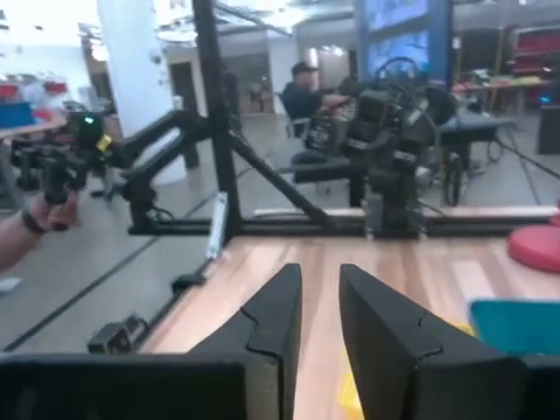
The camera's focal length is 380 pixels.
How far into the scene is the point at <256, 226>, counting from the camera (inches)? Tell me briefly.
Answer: The range from the camera to the point at <256, 226> is 34.8 inches.
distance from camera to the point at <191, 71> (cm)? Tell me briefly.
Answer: The estimated depth of the point at <191, 71> from the camera is 459.2 centimeters.
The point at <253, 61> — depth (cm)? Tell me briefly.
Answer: The point at <253, 61> sits 439.5 centimeters from the camera.
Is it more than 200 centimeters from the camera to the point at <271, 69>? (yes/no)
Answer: Yes
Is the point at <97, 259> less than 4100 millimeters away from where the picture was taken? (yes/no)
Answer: Yes
